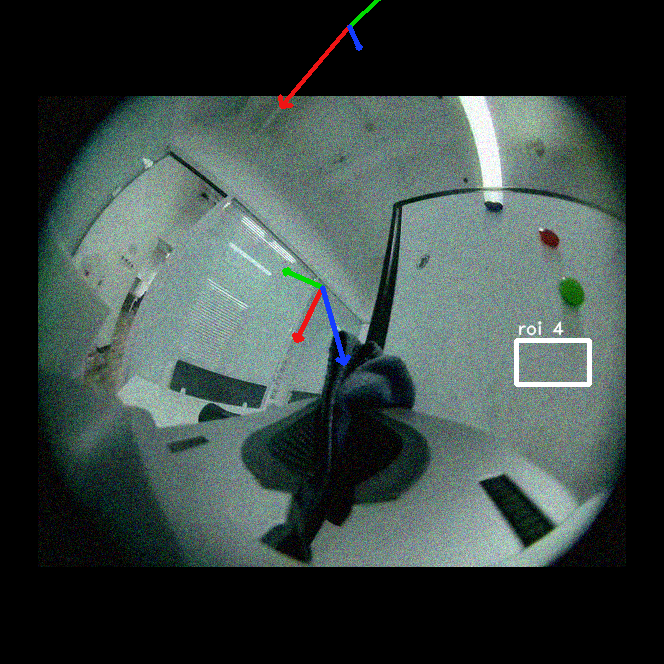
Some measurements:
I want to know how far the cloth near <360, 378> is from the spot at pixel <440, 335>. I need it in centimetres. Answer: It comes to 7.1 cm.
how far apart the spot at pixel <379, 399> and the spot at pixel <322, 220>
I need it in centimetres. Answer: About 219.3 cm apart.
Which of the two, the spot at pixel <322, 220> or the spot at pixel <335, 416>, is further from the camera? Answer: It would be the spot at pixel <322, 220>.
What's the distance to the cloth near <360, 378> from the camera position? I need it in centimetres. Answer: Approximately 8.7 cm.
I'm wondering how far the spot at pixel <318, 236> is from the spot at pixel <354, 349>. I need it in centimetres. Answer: It's about 197.7 cm.
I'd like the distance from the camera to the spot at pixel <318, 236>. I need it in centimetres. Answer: Looks like 159.2 cm.
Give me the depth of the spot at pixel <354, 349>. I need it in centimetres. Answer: About 9.6 cm from the camera.
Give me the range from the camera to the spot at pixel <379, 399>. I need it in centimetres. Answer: I'd estimate 8.6 cm.
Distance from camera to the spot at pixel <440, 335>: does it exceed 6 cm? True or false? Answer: True.
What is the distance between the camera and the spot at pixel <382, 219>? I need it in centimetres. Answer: Close to 179.4 cm.
